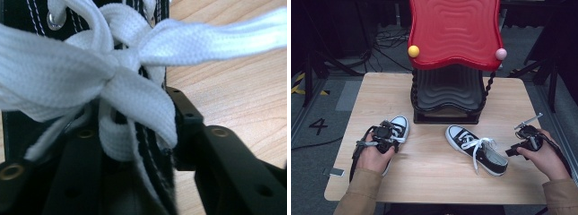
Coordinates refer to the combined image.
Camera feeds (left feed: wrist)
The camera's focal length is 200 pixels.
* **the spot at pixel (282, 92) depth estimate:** 0.153 meters.
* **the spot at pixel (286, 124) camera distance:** 0.154 meters.
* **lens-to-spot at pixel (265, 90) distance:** 0.149 meters.
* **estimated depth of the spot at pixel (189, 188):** 0.134 meters.
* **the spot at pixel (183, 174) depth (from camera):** 0.133 meters.
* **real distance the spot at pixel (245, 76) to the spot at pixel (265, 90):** 0.019 meters.
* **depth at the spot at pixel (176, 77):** 0.132 meters.
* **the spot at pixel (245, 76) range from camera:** 0.145 meters.
